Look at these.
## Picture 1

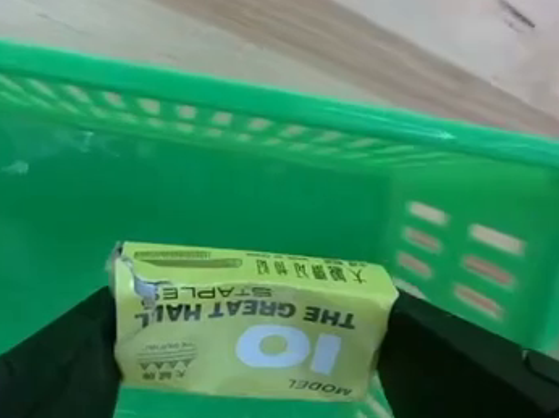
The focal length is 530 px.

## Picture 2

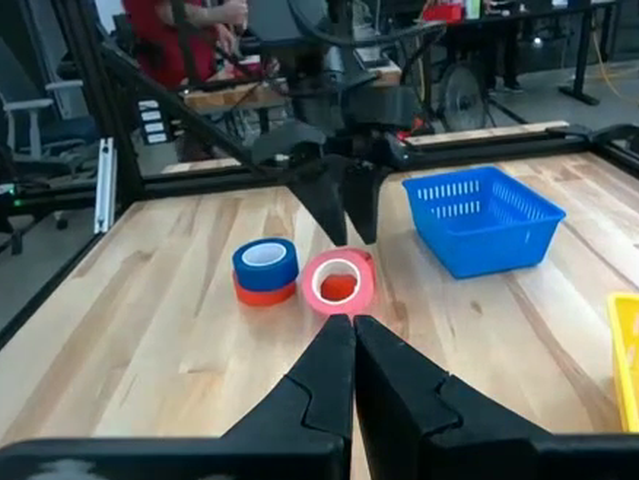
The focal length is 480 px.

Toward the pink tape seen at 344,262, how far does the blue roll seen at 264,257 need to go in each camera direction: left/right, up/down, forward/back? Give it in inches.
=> Right: 3.0 inches, then down: 0.2 inches, then back: 0.9 inches
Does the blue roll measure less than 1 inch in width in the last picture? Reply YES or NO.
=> NO
